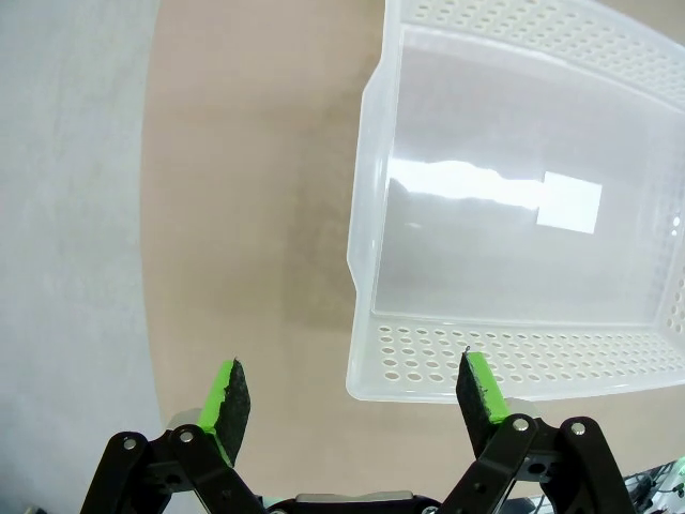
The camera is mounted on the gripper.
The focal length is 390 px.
Between the spot at <589, 32> and the spot at <578, 94>, the one closer to the camera is the spot at <589, 32>.
Seen from the camera, the basket located at <514, 357> lies at a depth of twenty-two centimetres.
The spot at <157, 346> has a depth from the camera of twenty-six centimetres.
Out of the spot at <50, 419> and the spot at <316, 196>, closest to the camera is the spot at <316, 196>.
In this image, the depth of the spot at <133, 381> is roughly one hundred twenty-five centimetres.
In this image, the depth of the spot at <178, 289> is roughly twenty-five centimetres.
